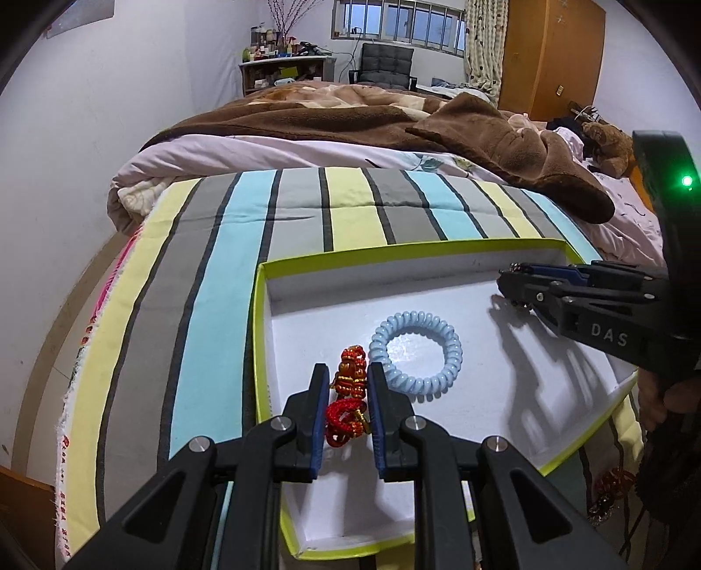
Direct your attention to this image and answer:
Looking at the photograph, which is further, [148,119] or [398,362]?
[148,119]

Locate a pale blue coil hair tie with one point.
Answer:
(415,350)

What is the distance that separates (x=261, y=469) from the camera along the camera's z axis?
5.4cm

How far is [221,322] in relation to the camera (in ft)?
0.529

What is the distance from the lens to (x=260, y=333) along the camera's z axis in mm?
127

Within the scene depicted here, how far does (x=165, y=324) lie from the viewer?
0.157 meters

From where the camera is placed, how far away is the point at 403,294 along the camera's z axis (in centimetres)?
18.1

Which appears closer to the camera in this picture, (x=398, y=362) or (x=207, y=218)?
(x=398, y=362)

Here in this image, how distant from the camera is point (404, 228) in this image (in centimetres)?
23.2

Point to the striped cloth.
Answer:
(210, 284)

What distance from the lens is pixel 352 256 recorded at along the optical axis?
0.537ft

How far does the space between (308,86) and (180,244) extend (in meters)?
1.340

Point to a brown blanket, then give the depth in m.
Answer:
[350, 119], 0.549 m

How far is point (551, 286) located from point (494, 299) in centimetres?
5.9

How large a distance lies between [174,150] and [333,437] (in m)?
0.575

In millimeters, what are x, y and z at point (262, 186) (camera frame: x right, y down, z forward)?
(-93, -128, 268)

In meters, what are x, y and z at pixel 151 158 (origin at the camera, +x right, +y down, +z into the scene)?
(-0.403, -0.298, 0.388)

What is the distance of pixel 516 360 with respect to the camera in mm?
152

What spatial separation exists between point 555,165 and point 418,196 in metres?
0.411

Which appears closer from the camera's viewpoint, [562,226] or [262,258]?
[262,258]
